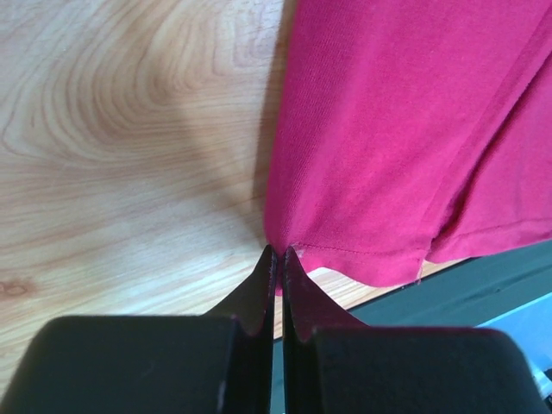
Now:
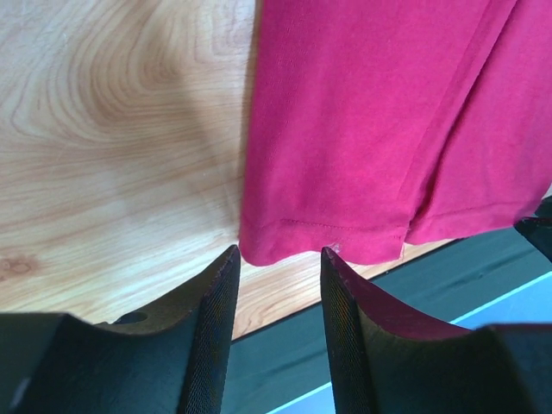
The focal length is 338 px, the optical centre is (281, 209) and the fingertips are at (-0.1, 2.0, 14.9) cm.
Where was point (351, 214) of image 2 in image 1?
[370, 239]
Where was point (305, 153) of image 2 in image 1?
[327, 175]
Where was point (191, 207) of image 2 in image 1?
[201, 228]
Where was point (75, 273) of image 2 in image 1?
[75, 294]
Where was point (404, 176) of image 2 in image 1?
[431, 197]
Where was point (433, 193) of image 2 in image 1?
[462, 212]
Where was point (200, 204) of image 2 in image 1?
[210, 225]
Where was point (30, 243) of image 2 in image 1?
[26, 266]
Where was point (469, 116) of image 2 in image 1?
[511, 132]
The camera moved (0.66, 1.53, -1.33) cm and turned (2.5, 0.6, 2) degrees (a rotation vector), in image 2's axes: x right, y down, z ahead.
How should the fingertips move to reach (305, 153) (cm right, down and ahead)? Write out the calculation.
Same point in image 1: (327, 175)
Lens distortion: small
Corrected for the turn = (327, 175) rotated by (-2.5, -0.6, -2) degrees = (322, 188)
Shift in y = 188 - 153 = 35 px
Pixels from centre = 188 - 209 = -21 px
Depth = (focal length · move down - pixels from centre · move ahead) / shift = (338 · 1.53 - (-21) · (-1.33)) / 35 = (517.14 - 27.93) / 35 = 489.21 / 35 = 14.0 cm
Right of the camera = (x - centre x) · depth / focal length = (305 - 281) · 14.0 / 338 = 1.0 cm
Down from the camera = (y - centre y) · depth / focal length = (153 - 209) · 14.0 / 338 = -2.3 cm
Offset = (right, down, depth) - fingertips = (1.0, -2.3, 14.0) - (-0.1, 2.0, 14.9) = (1.1, -4.3, -0.9) cm
Would the fingertips close on that exact spot? no
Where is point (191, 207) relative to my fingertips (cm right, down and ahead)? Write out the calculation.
Same point in image 1: (201, 228)
Lens distortion: small
Corrected for the turn = (201, 228) rotated by (-2.5, -0.6, -2) degrees = (198, 246)
Shift in y = 246 - 207 = 39 px
Pixels from centre = 246 - 209 = 37 px
Depth = (focal length · move down - pixels from centre · move ahead) / shift = (338 · 1.53 - 37 · (-1.33)) / 39 = (517.14 - (-49.21)) / 39 = 566.35 / 39 = 14.5 cm
Right of the camera = (x - centre x) · depth / focal length = (191 - 281) · 14.5 / 338 = -3.9 cm
Down from the camera = (y - centre y) · depth / focal length = (207 - 209) · 14.5 / 338 = -0.1 cm
Offset = (right, down, depth) - fingertips = (-3.9, -0.1, 14.5) - (-0.1, 2.0, 14.9) = (-3.8, -2.1, -0.4) cm
Would the fingertips close on that exact spot? maybe
